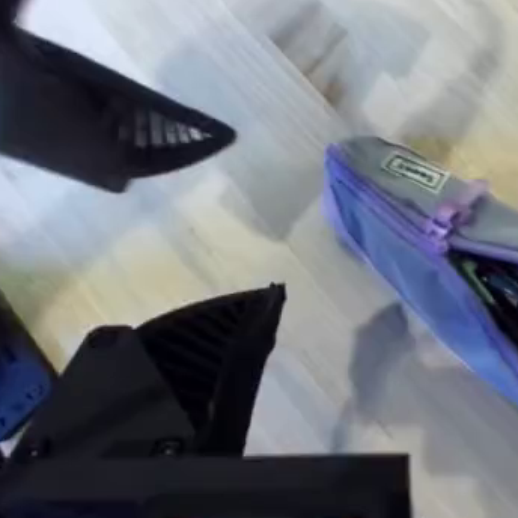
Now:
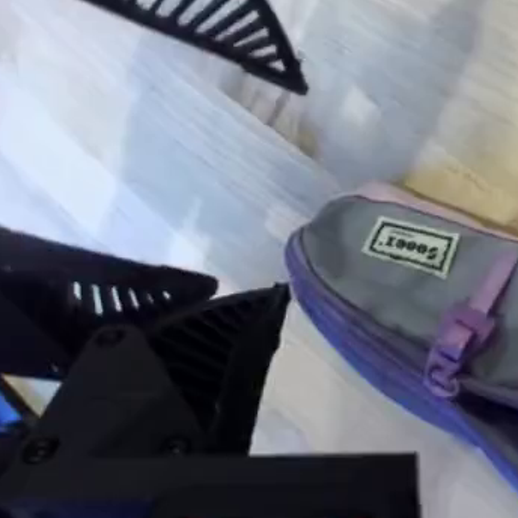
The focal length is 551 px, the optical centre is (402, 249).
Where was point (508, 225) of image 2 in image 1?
[470, 188]
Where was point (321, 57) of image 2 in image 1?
[360, 37]
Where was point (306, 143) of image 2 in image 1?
[331, 95]
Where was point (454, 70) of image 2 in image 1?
[457, 75]
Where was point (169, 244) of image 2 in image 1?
hidden
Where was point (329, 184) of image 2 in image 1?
[341, 129]
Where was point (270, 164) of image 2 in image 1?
[297, 104]
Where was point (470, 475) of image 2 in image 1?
[398, 366]
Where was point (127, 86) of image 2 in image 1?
[185, 12]
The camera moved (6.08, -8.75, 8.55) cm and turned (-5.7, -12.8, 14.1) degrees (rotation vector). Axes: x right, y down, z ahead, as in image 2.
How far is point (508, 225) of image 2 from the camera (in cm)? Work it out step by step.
In image 1: (470, 188)
Lens distortion: small
Corrected for the turn = (470, 188) rotated by (5.7, 12.8, -14.1) degrees = (576, 96)
Parallax in y = 96 - 225 = -129 px
Pixels from centre = 96 - 249 = -153 px
Depth = (focal length × move down - pixels from centre × move ahead) / parallax = (551 × (-8.75) - (-153) × 8.55) / (-129) = (-4821.25 - (-1308.15)) / (-129) = -3513.1 / (-129) = 27.2 cm
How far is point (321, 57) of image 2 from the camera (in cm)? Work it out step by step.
In image 1: (360, 37)
Lens distortion: small
Corrected for the turn = (360, 37) rotated by (5.7, 12.8, -14.1) degrees = (424, -25)
Parallax in x = 424 - 321 = 103 px
Pixels from centre = 424 - 402 = 22 px
Depth = (focal length × move right - pixels from centre × move ahead) / parallax = (551 × 6.08 - 22 × 8.55) / 103 = (3350.08 - 188.1) / 103 = 3161.98 / 103 = 30.7 cm
